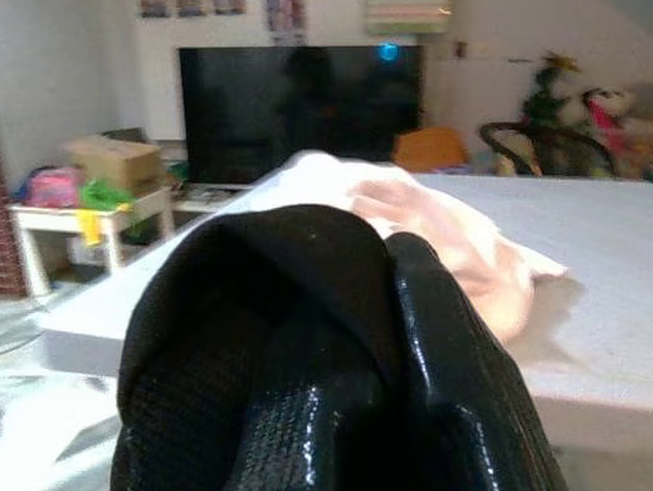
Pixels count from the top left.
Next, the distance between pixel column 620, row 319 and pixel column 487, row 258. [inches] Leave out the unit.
6.1
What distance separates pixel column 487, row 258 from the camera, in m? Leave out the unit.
0.389
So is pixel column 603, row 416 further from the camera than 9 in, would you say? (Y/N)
Y
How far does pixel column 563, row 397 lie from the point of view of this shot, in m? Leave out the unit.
0.345
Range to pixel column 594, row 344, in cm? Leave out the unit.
40.6
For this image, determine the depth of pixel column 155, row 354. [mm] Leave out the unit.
70
